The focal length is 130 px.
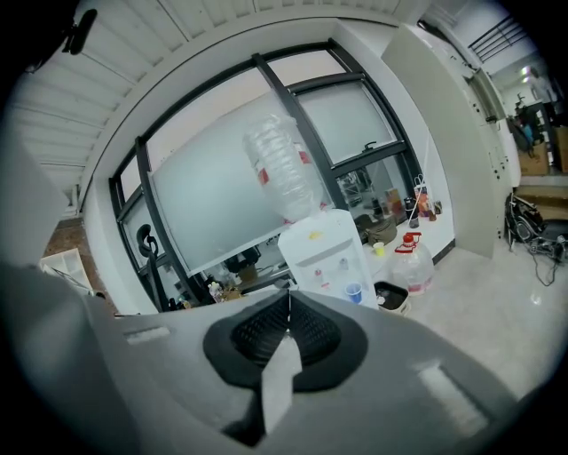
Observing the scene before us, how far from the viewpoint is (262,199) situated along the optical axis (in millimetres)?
1133

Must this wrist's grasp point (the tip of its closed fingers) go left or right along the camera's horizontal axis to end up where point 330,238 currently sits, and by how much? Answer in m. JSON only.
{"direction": "right", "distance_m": 0.170}

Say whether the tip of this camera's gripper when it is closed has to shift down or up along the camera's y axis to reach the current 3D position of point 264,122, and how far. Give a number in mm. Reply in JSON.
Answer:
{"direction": "up", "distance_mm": 463}

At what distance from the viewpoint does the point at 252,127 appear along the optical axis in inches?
18.60

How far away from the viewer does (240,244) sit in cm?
120.4

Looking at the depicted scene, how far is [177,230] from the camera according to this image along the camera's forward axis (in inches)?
47.55

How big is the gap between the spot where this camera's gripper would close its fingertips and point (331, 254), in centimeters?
46.8

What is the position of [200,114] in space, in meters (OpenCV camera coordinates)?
(-0.920, -1.176, 1.026)

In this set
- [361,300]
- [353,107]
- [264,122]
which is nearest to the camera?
[264,122]

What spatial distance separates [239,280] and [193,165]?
4.258ft

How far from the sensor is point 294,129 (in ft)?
1.654

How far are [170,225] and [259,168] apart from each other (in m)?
1.355

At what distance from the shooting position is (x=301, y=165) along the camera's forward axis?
1.636ft

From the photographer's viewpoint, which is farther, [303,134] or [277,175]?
[303,134]

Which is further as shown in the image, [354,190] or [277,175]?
[354,190]

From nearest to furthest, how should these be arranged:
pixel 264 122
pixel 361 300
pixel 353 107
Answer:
pixel 264 122
pixel 361 300
pixel 353 107

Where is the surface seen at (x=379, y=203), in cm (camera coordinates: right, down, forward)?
(106.7, -24.9, 136.7)

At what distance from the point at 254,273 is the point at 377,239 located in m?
1.228

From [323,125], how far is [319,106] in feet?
0.718

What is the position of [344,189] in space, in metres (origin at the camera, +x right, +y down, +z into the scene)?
(0.581, -0.360, 1.270)

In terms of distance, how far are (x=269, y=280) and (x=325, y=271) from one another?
0.783m

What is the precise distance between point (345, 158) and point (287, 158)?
82.4cm

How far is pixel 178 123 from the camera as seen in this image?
41.19 inches

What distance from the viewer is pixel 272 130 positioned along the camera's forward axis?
1.492ft

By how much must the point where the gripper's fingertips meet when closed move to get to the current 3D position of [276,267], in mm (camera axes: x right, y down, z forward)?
(-105, 383, 1262)

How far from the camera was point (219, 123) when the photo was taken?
103.6 cm

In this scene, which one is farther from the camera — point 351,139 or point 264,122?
point 351,139
